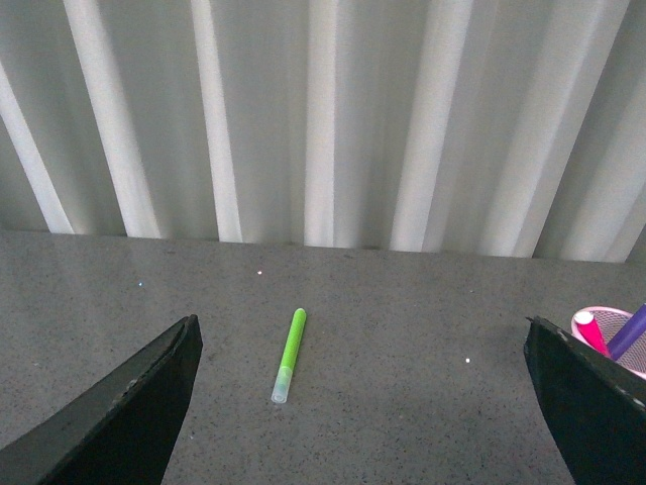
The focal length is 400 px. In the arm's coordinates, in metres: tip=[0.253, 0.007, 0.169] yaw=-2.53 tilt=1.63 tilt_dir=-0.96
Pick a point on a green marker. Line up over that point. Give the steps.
Green marker: pixel (281, 388)
Going straight down, the gripper lands: below the image
Offset right in the image: about -0.045 m
Offset up in the image: about 0.232 m
Image right, in the arm's axes = (cos(yaw), sin(yaw)) = (cos(-2.53), sin(-2.53)) = (-0.819, -0.574)
Image up, in the arm's axes = (-sin(yaw), cos(yaw)) = (0.574, -0.819)
Move = offset right * image right + offset up * image up = -0.045 * (-0.819, -0.574) + 0.232 * (0.574, -0.819) = (0.170, -0.164) m
New position = tip + move = (0.253, 0.007) + (0.170, -0.164) = (0.423, -0.157) m
Distance to move = sqrt(0.170^2 + (-0.164)^2) = 0.236 m
Lined up already (within 0.02 m)? 0.236 >= 0.02, so no
